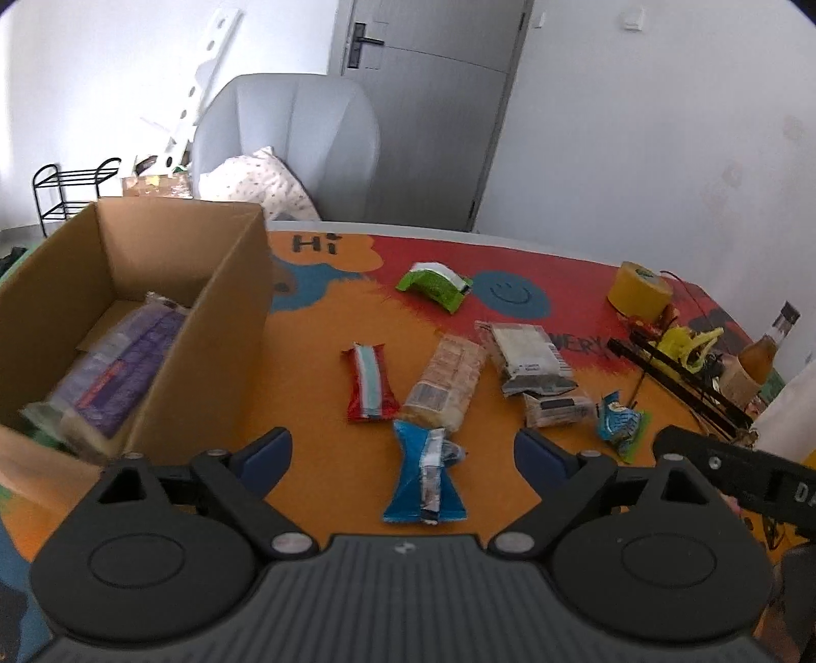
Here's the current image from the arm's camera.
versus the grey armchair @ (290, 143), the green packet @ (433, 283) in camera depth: closer
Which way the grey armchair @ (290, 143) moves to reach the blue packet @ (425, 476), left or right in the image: right.
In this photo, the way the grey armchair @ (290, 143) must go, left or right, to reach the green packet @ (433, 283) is right.
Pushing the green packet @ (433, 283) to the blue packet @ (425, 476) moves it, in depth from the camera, closer
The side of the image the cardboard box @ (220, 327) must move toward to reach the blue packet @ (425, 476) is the right.
